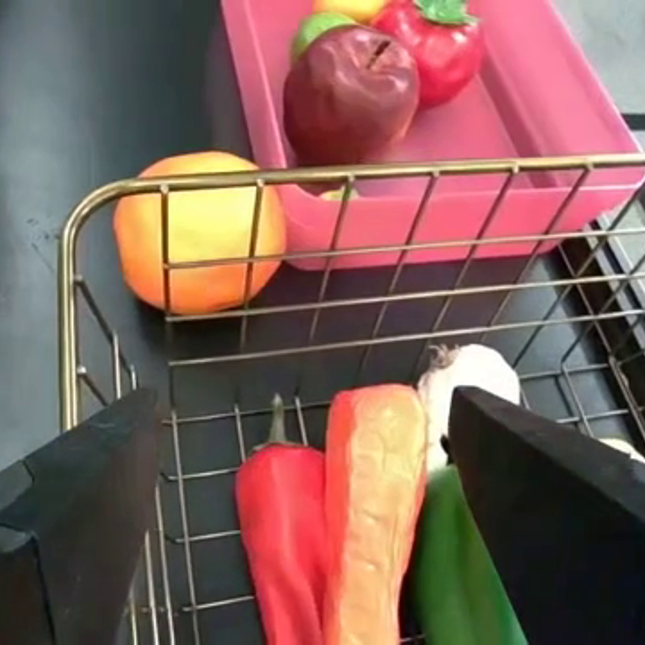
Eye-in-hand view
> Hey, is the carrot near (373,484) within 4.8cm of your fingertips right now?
no
